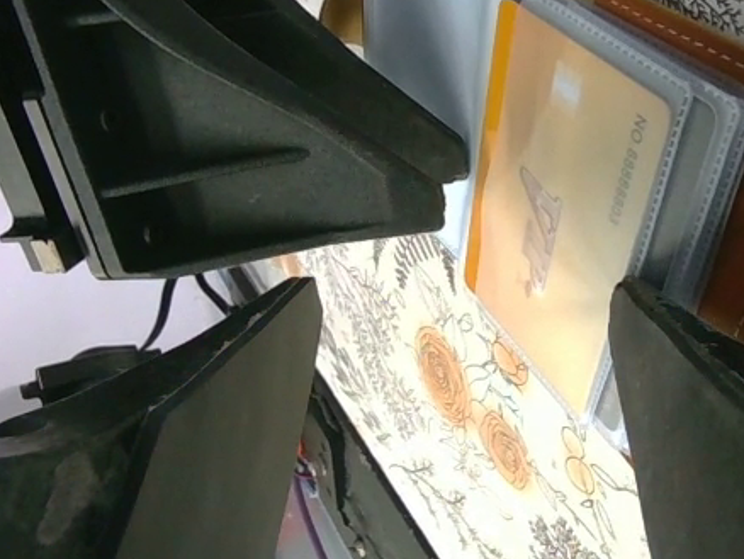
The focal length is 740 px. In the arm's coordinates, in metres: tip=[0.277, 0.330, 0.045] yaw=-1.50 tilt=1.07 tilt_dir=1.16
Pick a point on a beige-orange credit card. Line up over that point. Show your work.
Beige-orange credit card: pixel (576, 123)
Spot straight below the gripper: (584, 251)
Offset right in the image ≈ -0.005 m
Offset up in the image ≈ 0.028 m
Image right, in the arm's axes = (cos(yaw), sin(yaw)) = (cos(-1.50), sin(-1.50)) = (0.071, -0.997)
Image up, in the arm's axes = (-sin(yaw), cos(yaw)) = (0.997, 0.071)
Move = offset right × image right + offset up × image up = -0.005 × (0.071, -0.997) + 0.028 × (0.997, 0.071) = (0.028, 0.007) m
Target = tip + move = (0.277, 0.330) + (0.028, 0.007) = (0.305, 0.337) m
Length of the move = √(0.028² + 0.007²) = 0.029 m
Already lined up (within 0.02 m)? 0.029 ≥ 0.02, so no
